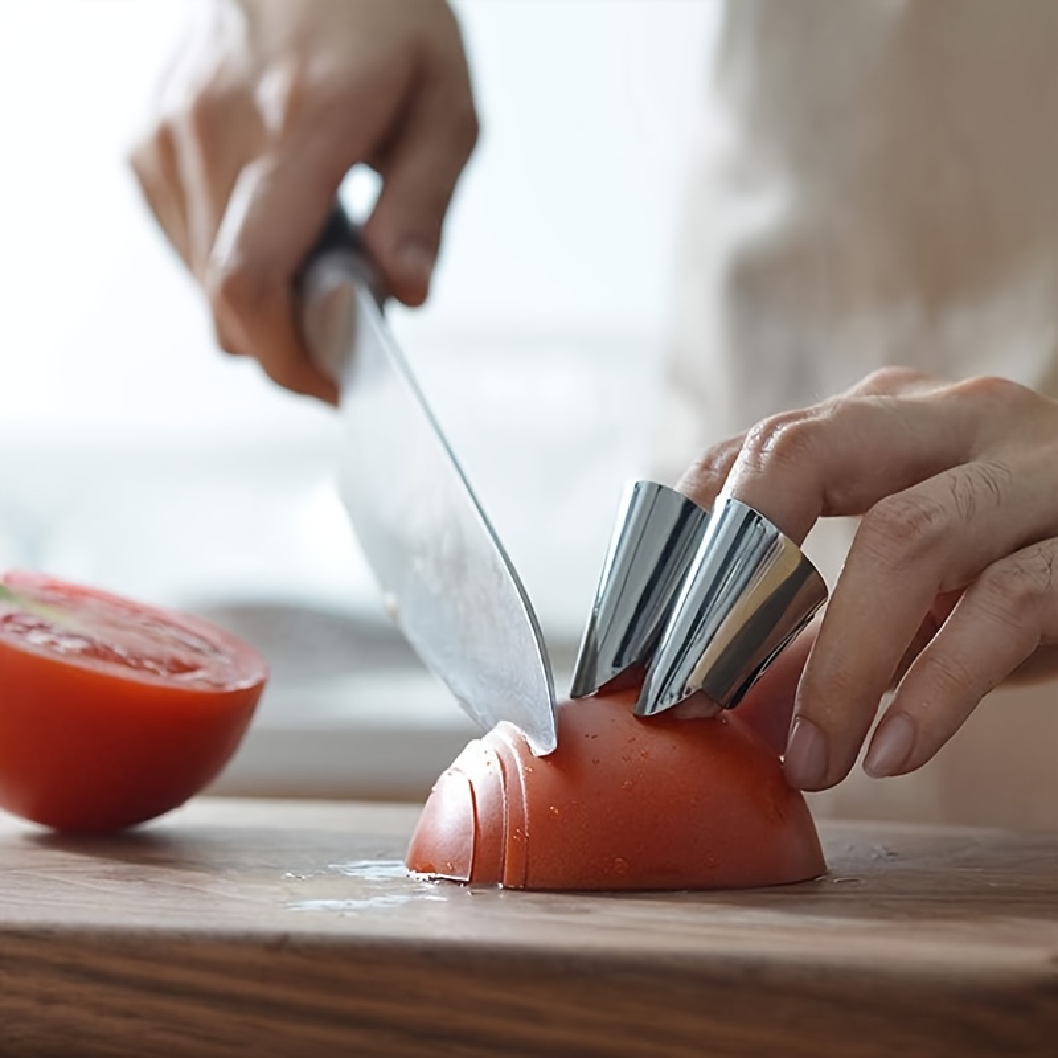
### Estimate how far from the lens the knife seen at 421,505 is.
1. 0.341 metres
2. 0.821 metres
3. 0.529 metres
3

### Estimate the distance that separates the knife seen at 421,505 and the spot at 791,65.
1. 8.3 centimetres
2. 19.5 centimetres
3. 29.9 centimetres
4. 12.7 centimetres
2

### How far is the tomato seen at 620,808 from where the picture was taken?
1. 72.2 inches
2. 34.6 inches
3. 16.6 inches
3

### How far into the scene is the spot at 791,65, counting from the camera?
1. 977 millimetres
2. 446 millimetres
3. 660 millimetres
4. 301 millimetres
3

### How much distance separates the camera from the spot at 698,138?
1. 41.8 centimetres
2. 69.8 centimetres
2

